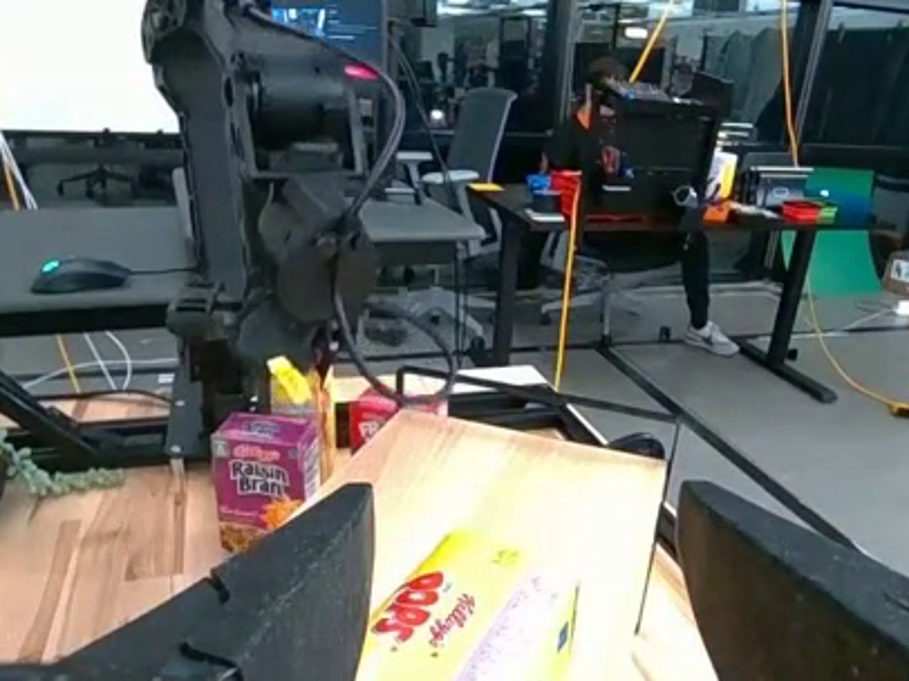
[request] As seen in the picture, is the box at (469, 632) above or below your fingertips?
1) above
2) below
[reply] 2)
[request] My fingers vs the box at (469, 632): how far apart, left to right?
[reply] 1.0 centimetres left
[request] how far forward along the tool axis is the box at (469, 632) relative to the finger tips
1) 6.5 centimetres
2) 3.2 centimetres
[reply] 2)
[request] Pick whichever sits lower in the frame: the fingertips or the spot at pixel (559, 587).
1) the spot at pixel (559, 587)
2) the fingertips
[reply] 1)
